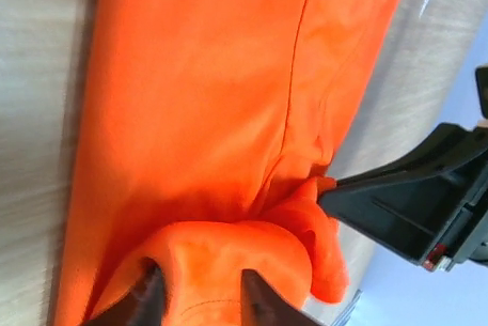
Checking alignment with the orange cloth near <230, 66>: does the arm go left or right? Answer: right
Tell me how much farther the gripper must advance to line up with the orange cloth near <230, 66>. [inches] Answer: 2.7in
